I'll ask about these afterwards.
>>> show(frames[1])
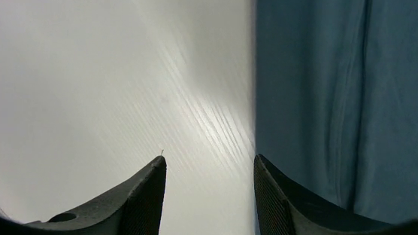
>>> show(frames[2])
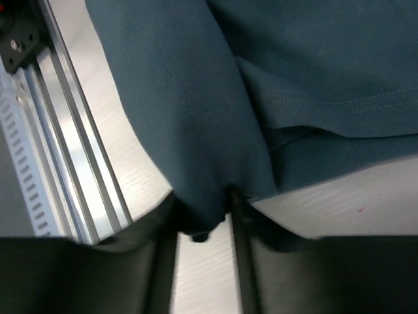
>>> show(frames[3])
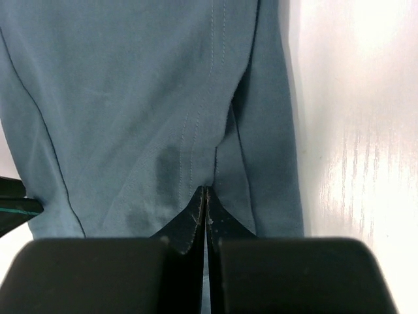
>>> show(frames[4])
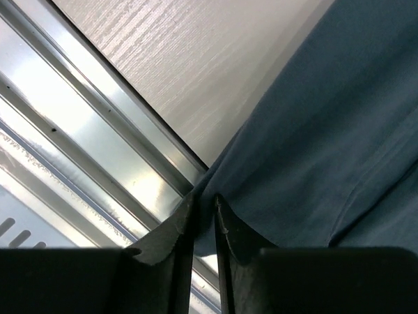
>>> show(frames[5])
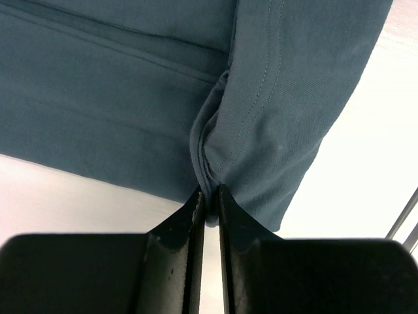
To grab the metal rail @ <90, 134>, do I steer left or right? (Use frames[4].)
Left
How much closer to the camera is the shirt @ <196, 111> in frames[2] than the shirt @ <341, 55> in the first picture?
0.130 m
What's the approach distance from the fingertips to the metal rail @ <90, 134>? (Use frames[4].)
0.022 m
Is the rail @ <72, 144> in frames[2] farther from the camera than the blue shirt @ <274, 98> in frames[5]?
Yes
